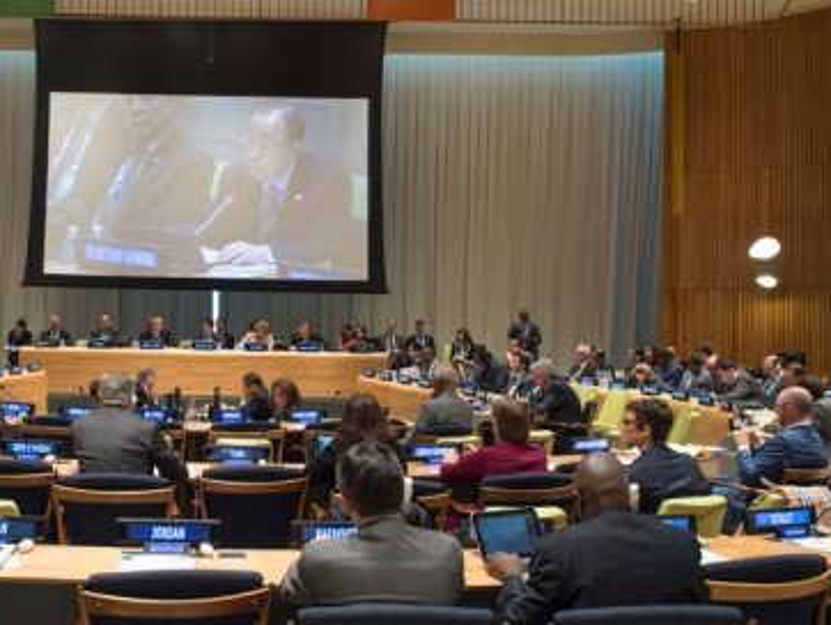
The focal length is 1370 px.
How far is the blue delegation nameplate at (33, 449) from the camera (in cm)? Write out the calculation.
Opposite edges: (7, 449), (60, 450)
Real span ≈ 33.6 cm
Span in pixels = √((60 − 7)² + (450 − 449)²) = 53 px
Distance = focal length × real span / span in pixels = 1370 × 33.6 / 53 = 868.5 cm
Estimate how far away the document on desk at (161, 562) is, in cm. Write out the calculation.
Opposite edges: (117, 562), (196, 562)
Real span ≈ 29.2 cm
Span in pixels = 196 − 117 = 79 px
Distance = focal length × real span / span in pixels = 1370 × 29.2 / 79 = 506.4 cm
